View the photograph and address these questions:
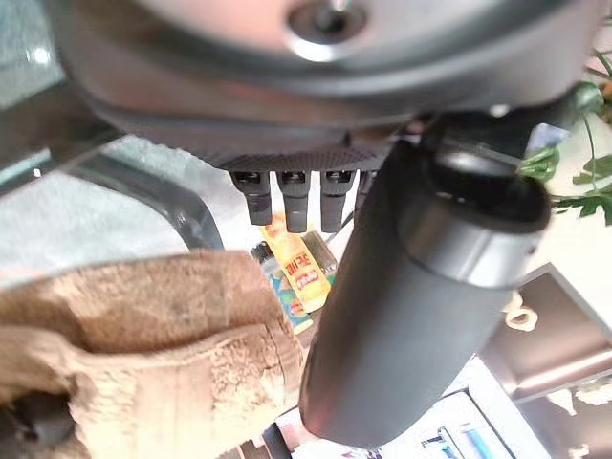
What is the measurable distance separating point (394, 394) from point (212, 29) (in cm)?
9.0

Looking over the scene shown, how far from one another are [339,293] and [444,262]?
34 mm

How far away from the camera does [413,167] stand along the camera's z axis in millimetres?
57

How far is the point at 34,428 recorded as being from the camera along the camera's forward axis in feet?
0.432

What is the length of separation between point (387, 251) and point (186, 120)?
5.0 centimetres

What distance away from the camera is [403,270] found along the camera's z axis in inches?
2.40

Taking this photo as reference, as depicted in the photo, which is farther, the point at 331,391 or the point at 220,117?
the point at 331,391

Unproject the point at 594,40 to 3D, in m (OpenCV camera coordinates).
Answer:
(0.047, -0.034, 0.048)

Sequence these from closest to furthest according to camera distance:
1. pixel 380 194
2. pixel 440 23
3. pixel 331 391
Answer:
1. pixel 440 23
2. pixel 380 194
3. pixel 331 391

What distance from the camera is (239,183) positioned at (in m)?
0.143

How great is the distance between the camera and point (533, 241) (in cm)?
5.4

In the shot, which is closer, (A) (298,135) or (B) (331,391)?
(A) (298,135)

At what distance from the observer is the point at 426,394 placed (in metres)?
0.079

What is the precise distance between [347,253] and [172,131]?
0.051m

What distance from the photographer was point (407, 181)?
0.058 metres

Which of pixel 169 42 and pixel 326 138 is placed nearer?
pixel 169 42

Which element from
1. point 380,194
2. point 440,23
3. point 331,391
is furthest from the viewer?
point 331,391

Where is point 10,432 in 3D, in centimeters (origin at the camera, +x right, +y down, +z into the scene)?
(-14.2, 8.9, 12.8)

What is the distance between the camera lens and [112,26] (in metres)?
0.043

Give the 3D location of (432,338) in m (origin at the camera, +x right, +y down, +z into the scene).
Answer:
(0.026, 0.023, 0.067)

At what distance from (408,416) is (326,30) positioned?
0.097m

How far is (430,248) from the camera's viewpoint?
0.056 metres
